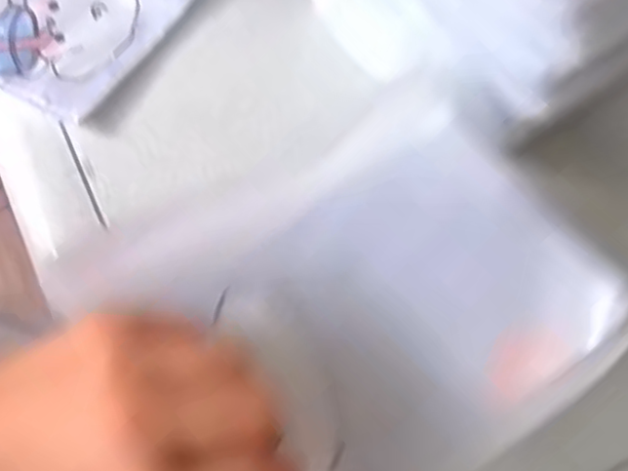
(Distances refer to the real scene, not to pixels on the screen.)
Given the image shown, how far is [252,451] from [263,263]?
104 mm

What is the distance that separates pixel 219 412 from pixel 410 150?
175 mm

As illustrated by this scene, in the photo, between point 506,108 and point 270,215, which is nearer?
point 270,215

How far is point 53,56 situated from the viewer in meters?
0.456

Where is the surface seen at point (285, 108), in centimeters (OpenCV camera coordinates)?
(-2.2, -9.1, 48.4)

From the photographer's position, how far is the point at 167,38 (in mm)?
479

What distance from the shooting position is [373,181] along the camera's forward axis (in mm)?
345

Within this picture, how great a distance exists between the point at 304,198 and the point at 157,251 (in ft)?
0.263

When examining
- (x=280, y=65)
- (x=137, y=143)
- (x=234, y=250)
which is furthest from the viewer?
(x=280, y=65)

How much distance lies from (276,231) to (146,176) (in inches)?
6.07

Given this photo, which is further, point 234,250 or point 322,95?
point 322,95

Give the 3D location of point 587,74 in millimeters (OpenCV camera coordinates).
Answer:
(145, -87, 386)

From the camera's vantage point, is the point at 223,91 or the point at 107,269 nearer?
the point at 107,269

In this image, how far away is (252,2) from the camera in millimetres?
507

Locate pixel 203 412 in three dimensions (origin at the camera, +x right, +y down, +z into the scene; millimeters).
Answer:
(-39, 63, 232)

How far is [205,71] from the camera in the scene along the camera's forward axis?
0.480 m

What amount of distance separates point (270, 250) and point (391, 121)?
0.094m

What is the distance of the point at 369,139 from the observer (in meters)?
0.351

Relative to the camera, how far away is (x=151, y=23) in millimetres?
482

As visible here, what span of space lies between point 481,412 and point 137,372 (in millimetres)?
171

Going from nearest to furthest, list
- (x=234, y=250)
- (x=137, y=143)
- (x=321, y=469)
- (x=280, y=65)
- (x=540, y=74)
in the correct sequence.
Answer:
(x=321, y=469) → (x=234, y=250) → (x=540, y=74) → (x=137, y=143) → (x=280, y=65)

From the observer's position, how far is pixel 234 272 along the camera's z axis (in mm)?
316

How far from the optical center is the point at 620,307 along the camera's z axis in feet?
1.067
